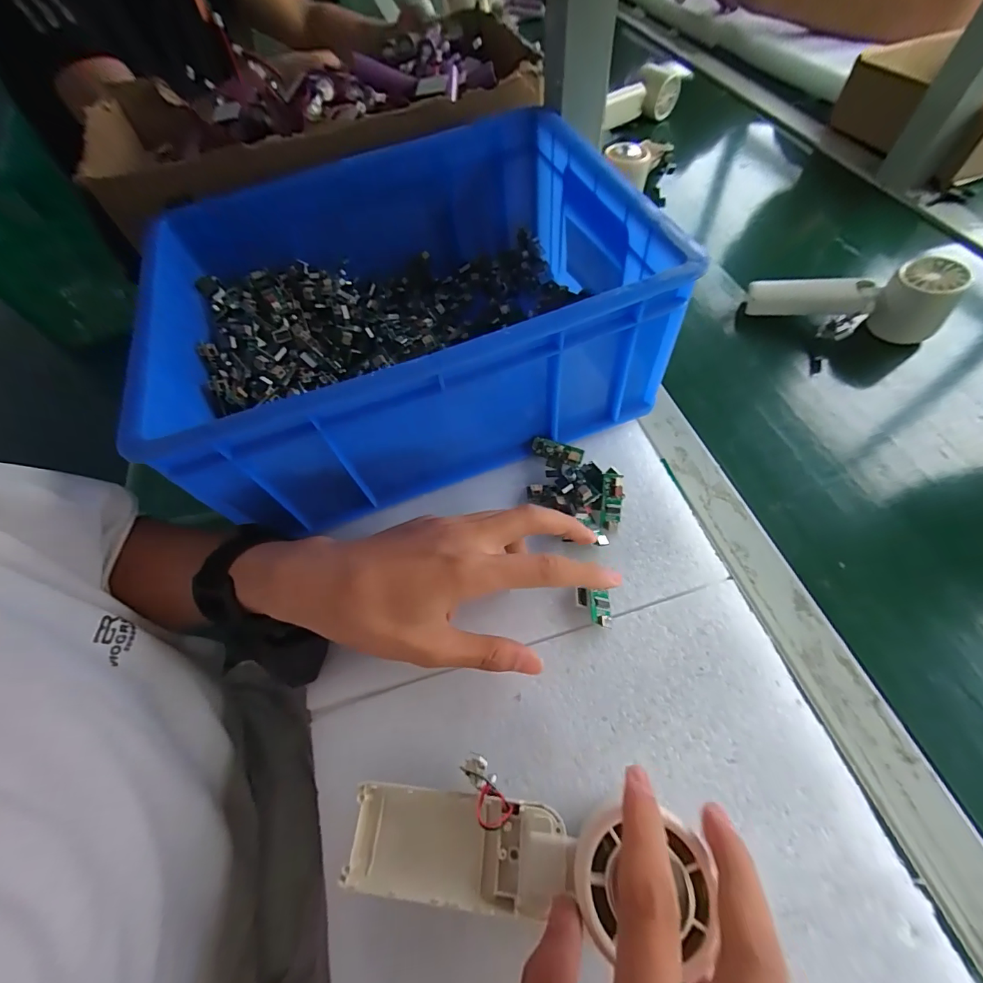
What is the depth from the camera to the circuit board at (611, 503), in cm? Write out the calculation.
Edge pixels: (613, 469), (609, 531)
True span across the view ≈ 4.3 cm
Span in pixels = sqrt((613 - 609)^2 + (531 - 469)^2) = 62 px
Focal length ≈ 440 px
Distance from the camera = focal length * true span / span in pixels = 440 * 4.3 / 62 = 30.5 cm
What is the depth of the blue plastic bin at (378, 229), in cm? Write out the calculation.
Edge pixels: (117, 429), (706, 256)
True span across the view ≈ 47.9 cm
Span in pixels = sqrt((706 - 117)^2 + (429 - 256)^2) = 614 px
Distance from the camera = focal length * true span / span in pixels = 440 * 47.9 / 614 = 34.3 cm
